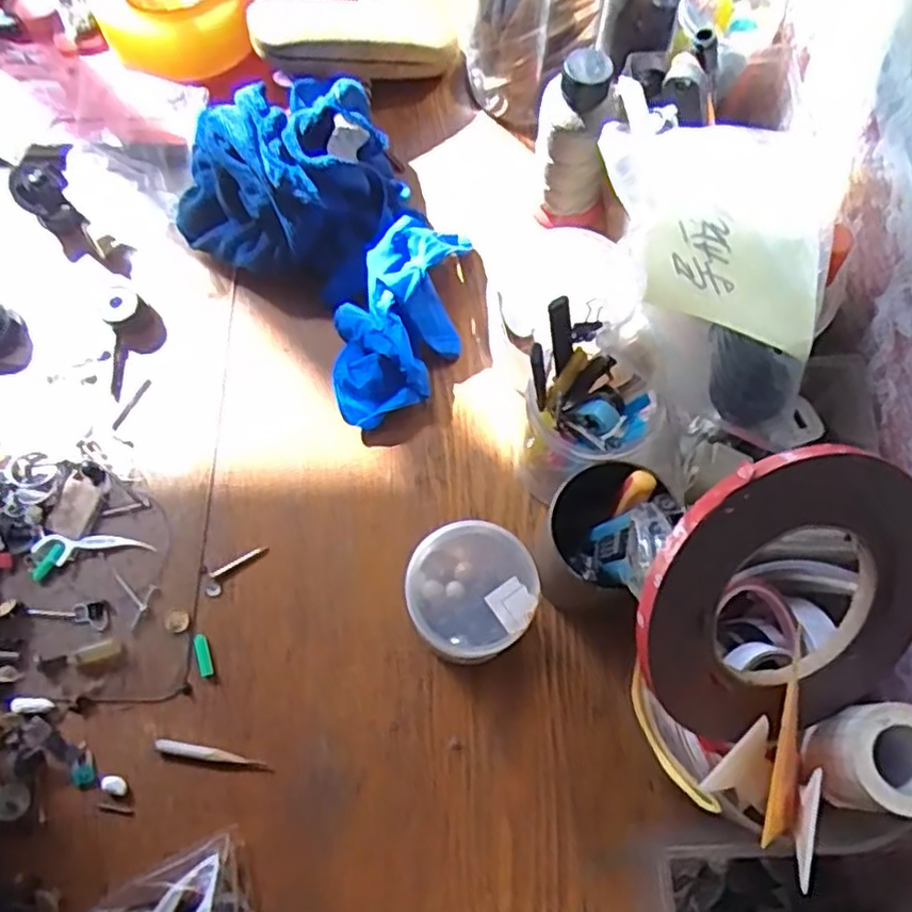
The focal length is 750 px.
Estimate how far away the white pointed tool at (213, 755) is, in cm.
44.1
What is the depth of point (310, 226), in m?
0.475
